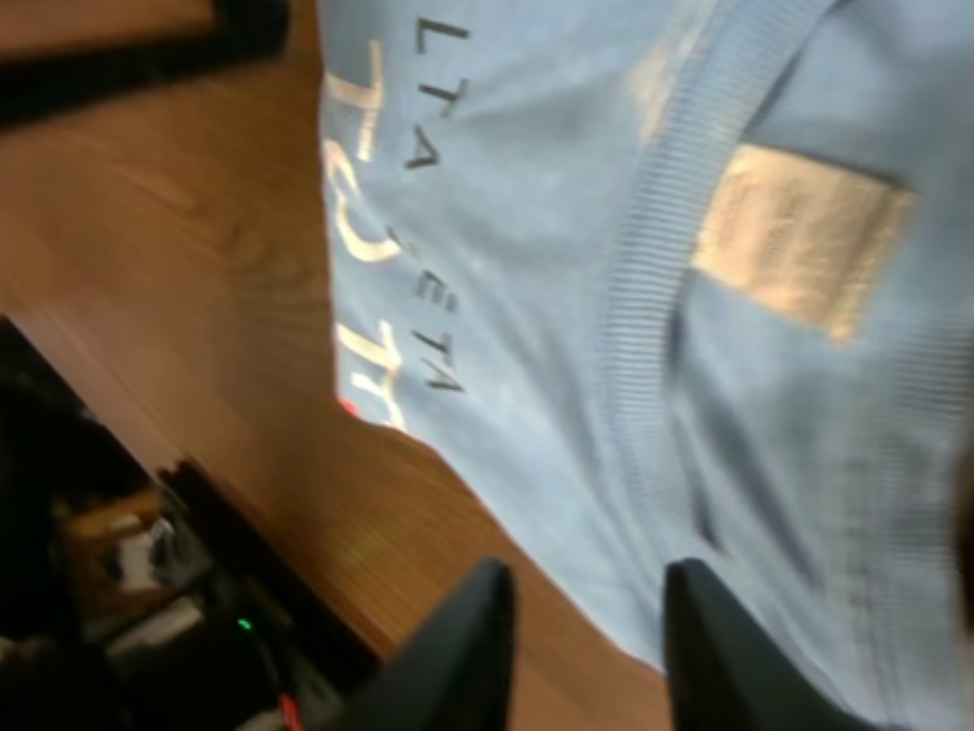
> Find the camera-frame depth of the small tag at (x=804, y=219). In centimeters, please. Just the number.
13
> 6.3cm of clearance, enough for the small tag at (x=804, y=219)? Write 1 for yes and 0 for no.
1
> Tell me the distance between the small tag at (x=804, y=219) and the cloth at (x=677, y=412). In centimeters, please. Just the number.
5
